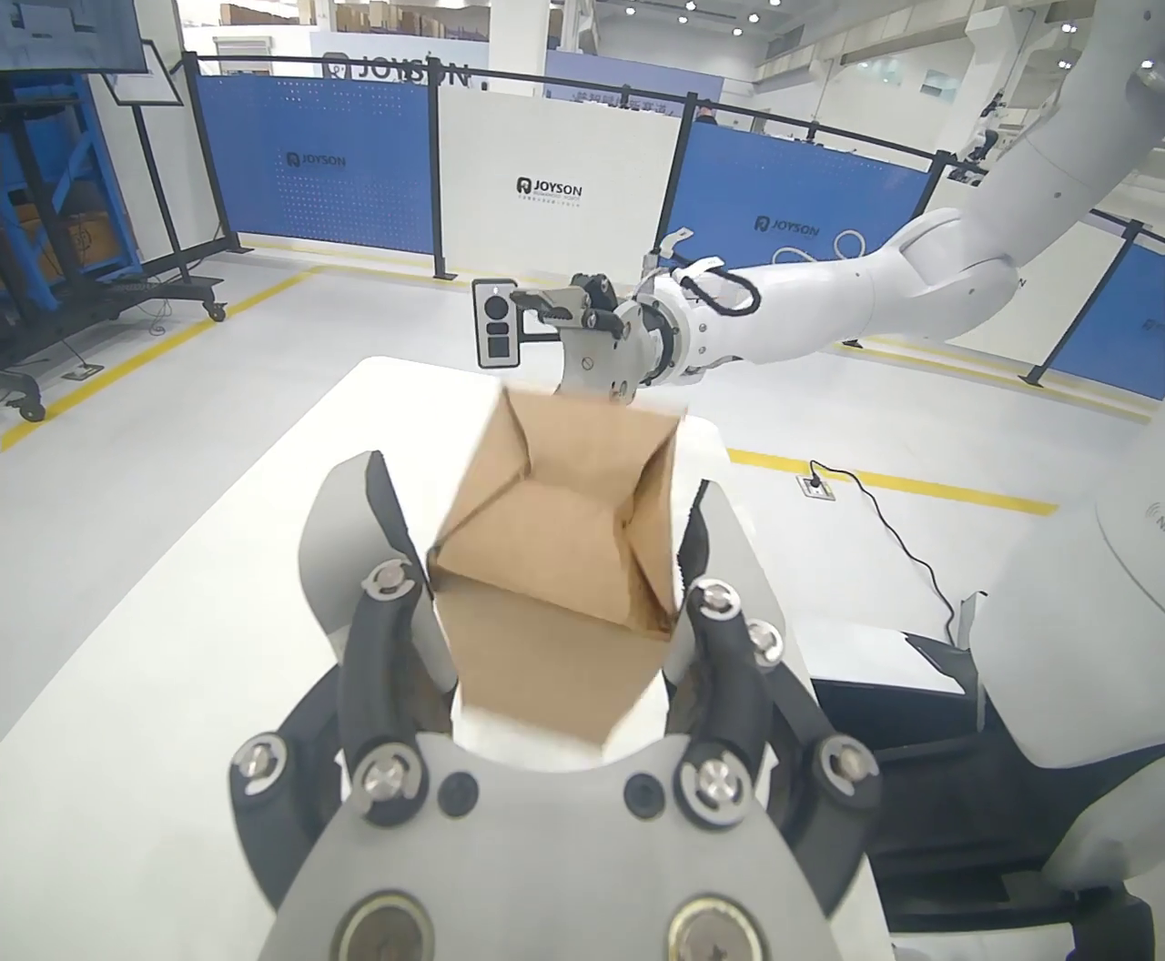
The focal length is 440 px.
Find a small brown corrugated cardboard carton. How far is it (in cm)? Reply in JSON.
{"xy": [552, 551], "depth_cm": 10.4}
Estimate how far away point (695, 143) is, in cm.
238.4
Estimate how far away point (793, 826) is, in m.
0.067
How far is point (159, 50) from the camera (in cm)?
205.9
